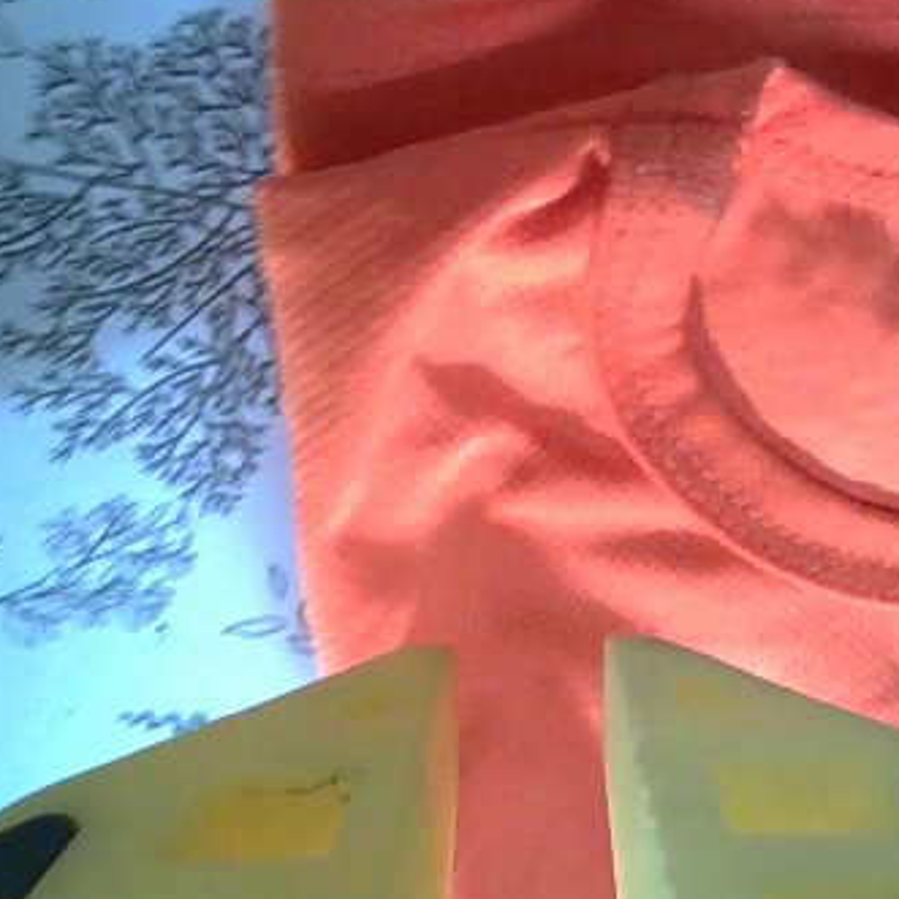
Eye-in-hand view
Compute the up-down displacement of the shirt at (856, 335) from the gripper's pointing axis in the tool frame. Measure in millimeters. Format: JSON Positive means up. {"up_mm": 4}
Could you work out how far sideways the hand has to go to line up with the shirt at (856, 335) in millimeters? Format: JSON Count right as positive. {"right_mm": 46}
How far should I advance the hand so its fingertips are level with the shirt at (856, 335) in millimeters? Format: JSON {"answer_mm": 63}
